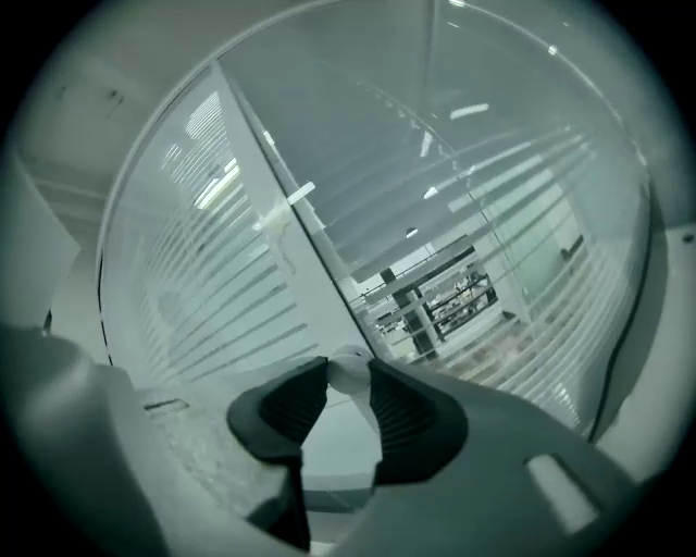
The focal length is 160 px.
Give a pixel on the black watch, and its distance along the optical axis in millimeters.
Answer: I don't see any black watch in this image.
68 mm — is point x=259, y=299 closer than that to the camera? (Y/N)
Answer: N
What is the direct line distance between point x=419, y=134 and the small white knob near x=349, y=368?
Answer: Just about 208 mm.
